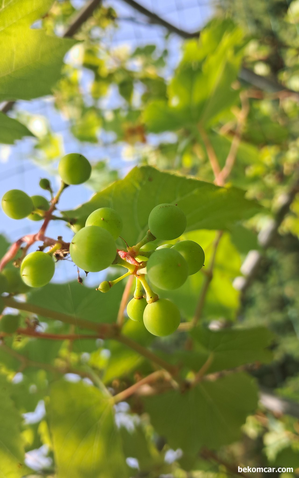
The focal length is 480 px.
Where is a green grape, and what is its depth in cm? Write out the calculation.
Pixel: (93, 249)
Edge pixels: (69, 245), (116, 252)
Span in pixels = sqrt((116 - 69)**2 + (252 - 245)**2) = 48 px
Actual span ~ 1.2 cm
Depth = focal length * actual span / span in pixels = 480 * 1.2 / 48 = 12.0 cm
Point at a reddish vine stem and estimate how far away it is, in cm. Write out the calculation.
Pixel: (55, 336)
Edge pixels: (16, 332), (97, 338)
Span in pixels = sqrt((97 - 16)**2 + (338 - 332)**2) = 81 px
Actual span ~ 3.5 cm
Depth = focal length * actual span / span in pixels = 480 * 3.5 / 81 = 20.7 cm
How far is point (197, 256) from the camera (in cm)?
13.6
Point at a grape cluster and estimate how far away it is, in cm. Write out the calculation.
Pixel: (164, 269)
Edge pixels: (152, 333), (175, 204)
Span in pixels = sqrt((175 - 152)**2 + (333 - 204)**2) = 131 px
Actual span ~ 3.6 cm
Depth = focal length * actual span / span in pixels = 480 * 3.6 / 131 = 13.2 cm
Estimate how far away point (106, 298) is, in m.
0.256
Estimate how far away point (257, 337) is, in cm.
25.8
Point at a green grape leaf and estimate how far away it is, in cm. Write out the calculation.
Pixel: (169, 191)
Edge pixels: (65, 210), (260, 206)
Span in pixels = sqrt((260 - 65)**2 + (210 - 206)**2) = 195 px
Actual span ~ 6.9 cm
Depth = focal length * actual span / span in pixels = 480 * 6.9 / 195 = 17.0 cm
